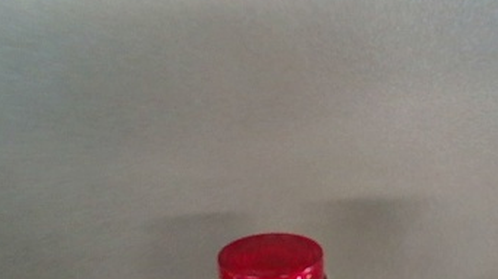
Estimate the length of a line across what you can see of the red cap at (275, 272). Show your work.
Physical size ≈ 2.2 cm
Opposite edges: (219, 272), (323, 272)
Size in pixels = 323 − 219 = 104 px
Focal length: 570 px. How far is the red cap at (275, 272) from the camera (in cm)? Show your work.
Depth = focal length × physical size / size in pixels = 570 × 2.2 / 104 = 12.1 cm
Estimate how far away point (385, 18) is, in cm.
14.2
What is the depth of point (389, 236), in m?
0.164
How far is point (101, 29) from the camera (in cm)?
14.0
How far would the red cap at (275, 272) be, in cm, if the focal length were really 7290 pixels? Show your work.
Depth = focal length × physical size / size in pixels = 7290 × 2.2 / 104 = 154.2 cm
